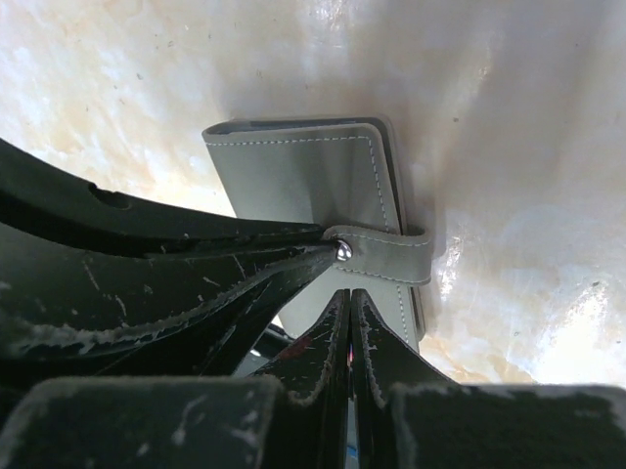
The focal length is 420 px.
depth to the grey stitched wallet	14.7 cm
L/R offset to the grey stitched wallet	1.6 cm to the left
